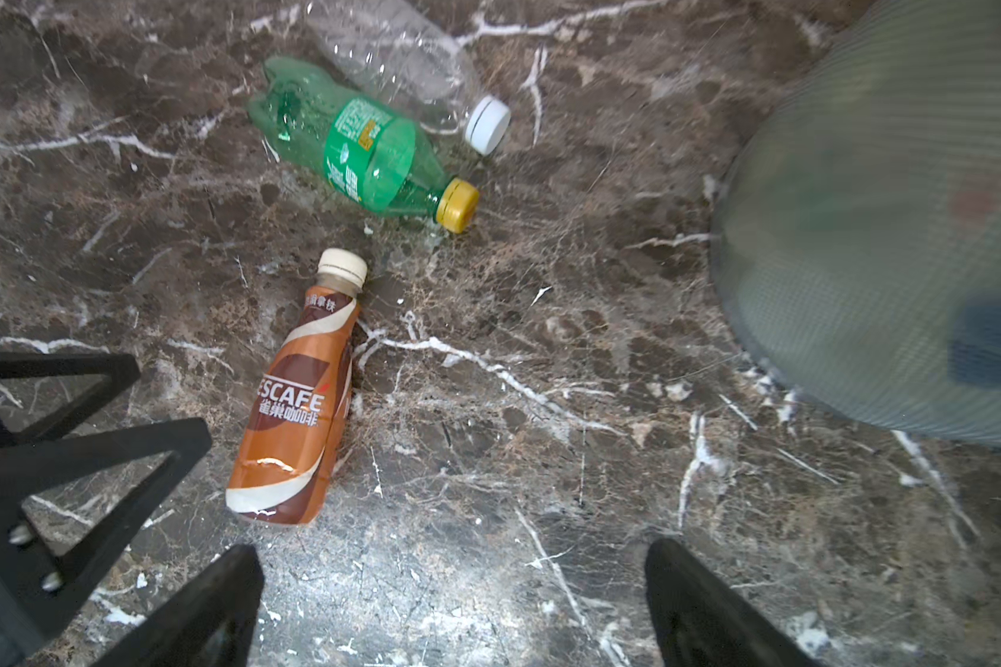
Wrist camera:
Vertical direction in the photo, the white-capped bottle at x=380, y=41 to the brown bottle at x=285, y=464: down.
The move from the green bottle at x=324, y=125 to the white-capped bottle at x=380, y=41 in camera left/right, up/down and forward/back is 1.2 inches to the right, 2.6 inches up and 0.9 inches forward.
